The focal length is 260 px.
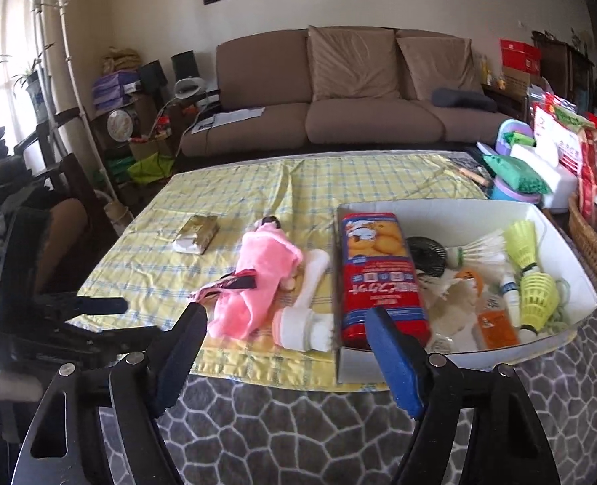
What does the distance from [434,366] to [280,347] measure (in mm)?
198

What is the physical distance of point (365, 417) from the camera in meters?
0.18

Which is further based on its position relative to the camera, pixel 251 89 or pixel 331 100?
pixel 251 89

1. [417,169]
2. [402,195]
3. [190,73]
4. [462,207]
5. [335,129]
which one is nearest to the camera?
[462,207]

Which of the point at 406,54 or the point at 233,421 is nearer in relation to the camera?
the point at 233,421

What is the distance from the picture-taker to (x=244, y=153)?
110.6 cm

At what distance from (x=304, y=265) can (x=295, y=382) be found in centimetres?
15.5

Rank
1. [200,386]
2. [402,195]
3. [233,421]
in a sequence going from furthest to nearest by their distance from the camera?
[402,195]
[200,386]
[233,421]

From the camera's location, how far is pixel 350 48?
1.19 metres

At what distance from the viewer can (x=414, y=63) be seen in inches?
46.93

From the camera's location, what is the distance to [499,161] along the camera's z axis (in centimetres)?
37.5

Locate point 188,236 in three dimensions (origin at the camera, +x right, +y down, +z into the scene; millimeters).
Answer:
(-169, -9, 376)

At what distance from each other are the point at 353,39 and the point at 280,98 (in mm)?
604

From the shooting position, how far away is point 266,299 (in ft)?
0.83

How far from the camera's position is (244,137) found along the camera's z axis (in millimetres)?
1067

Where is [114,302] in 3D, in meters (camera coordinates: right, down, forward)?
(-0.194, 0.065, 0.220)

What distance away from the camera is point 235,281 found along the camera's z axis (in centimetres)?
25.5

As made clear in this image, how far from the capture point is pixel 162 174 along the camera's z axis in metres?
1.28

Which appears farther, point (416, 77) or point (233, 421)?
point (416, 77)

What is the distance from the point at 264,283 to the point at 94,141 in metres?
1.33

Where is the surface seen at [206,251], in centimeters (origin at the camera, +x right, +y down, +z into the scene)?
(-14.2, 1.4, 38.4)

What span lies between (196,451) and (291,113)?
1286mm

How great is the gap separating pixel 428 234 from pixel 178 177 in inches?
25.30
